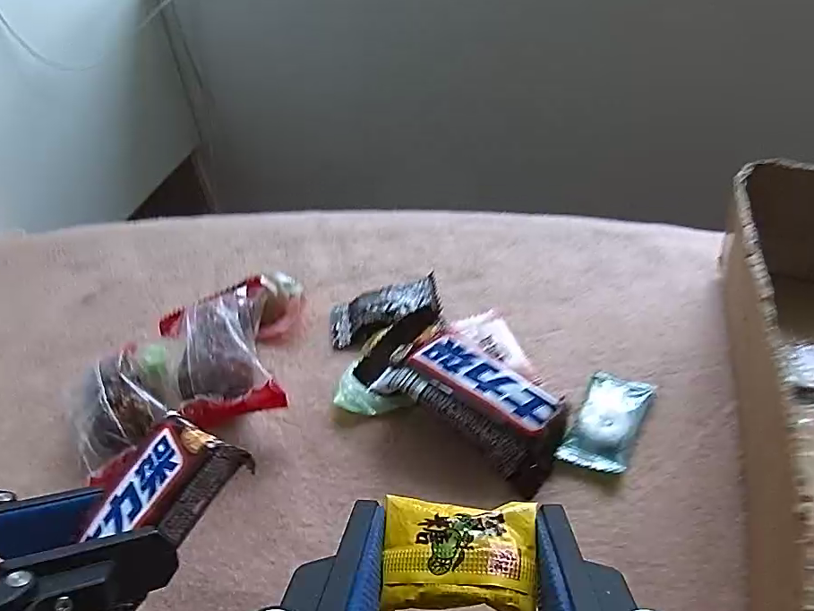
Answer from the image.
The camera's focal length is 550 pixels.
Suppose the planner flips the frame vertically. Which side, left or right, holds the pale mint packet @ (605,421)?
right
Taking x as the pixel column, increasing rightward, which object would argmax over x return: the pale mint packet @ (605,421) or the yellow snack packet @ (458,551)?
the pale mint packet
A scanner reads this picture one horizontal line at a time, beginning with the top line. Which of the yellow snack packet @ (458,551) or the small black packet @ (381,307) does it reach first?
the small black packet
